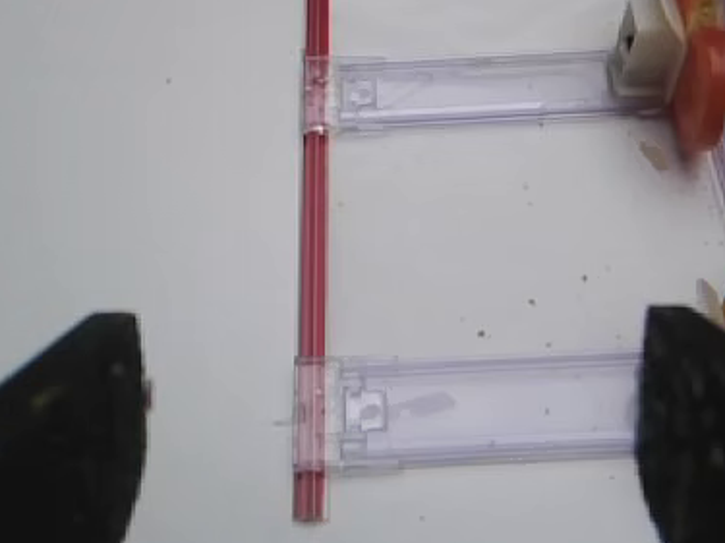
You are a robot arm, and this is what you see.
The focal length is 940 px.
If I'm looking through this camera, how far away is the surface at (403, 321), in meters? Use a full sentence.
Relative to the camera, the surface at (403, 321) sits at a depth of 0.356 m.
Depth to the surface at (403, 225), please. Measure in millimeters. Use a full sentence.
The distance between the lens and the surface at (403, 225) is 374 mm.
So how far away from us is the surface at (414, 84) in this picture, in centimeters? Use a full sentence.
The estimated depth of the surface at (414, 84) from the camera is 40.5 cm.
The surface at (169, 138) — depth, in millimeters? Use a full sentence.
The range from the camera to the surface at (169, 138) is 400 mm.
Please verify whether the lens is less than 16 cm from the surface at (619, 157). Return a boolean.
false
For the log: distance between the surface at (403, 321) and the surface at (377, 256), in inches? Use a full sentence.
The segment joining the surface at (403, 321) and the surface at (377, 256) has a length of 1.1 in.
